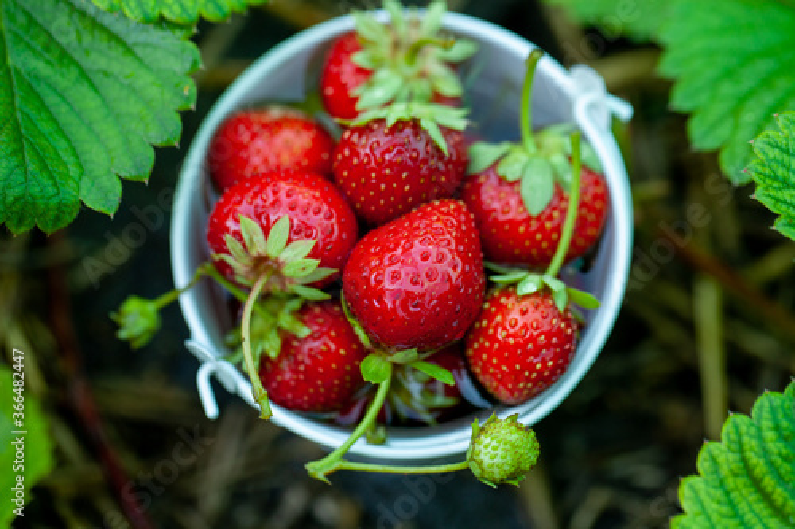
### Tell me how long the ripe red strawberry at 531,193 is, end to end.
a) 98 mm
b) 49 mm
b

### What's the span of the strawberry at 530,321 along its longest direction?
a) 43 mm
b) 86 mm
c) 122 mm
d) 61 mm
d

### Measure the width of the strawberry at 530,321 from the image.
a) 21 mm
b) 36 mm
a

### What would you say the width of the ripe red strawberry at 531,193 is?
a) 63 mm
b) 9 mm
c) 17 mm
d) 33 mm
d

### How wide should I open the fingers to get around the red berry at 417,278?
29 mm.

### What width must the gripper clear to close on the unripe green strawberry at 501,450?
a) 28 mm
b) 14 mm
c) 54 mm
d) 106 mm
b

